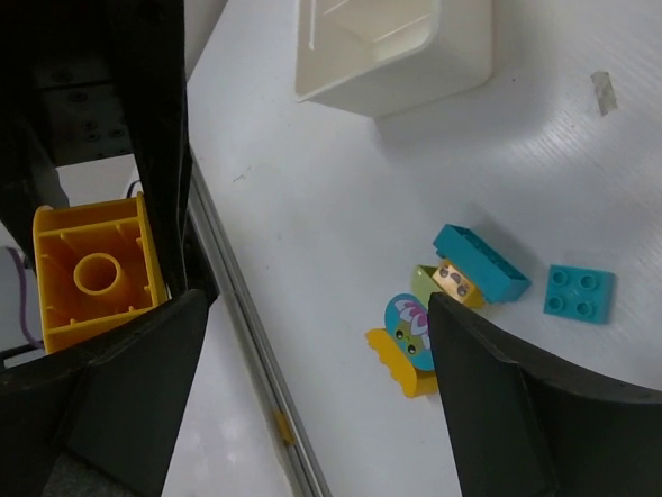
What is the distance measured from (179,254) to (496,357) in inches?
4.97

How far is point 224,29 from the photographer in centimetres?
66.4

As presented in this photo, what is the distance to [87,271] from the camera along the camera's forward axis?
5.34 inches

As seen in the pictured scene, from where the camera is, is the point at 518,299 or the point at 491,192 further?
the point at 491,192

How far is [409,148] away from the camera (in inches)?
15.24

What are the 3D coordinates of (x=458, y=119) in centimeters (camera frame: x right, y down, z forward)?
(10.3, -10.4, 35.4)

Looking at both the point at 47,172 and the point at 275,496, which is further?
the point at 275,496

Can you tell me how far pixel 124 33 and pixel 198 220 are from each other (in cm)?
52.1

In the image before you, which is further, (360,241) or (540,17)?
(360,241)

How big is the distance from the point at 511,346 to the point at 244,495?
50.0 centimetres

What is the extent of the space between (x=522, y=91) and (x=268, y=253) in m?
0.32

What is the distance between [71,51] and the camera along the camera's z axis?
14.4 cm

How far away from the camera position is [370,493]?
0.38m

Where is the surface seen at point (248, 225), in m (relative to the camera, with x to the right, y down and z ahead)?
(-0.103, -0.029, 0.557)

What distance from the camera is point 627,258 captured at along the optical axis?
261 mm

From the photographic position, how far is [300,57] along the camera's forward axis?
14.33 inches

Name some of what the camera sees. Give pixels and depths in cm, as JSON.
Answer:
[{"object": "brick", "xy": [92, 273], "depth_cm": 13.8}]

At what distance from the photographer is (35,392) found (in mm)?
66
